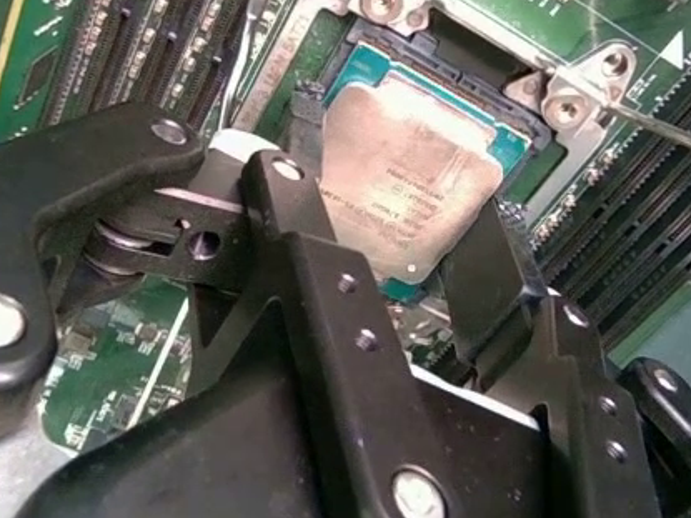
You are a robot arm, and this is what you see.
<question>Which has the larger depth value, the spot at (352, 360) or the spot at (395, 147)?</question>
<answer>the spot at (395, 147)</answer>
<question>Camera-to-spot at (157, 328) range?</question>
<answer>190 mm</answer>
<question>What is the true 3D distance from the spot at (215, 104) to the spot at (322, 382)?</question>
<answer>93 mm</answer>
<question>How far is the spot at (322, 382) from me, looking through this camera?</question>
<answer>70 mm</answer>
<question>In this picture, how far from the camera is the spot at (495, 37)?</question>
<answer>133 mm</answer>
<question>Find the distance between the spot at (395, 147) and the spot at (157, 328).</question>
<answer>91 mm</answer>
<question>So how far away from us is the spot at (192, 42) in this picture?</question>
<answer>138 mm</answer>
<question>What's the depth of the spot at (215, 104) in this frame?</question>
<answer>146 mm</answer>
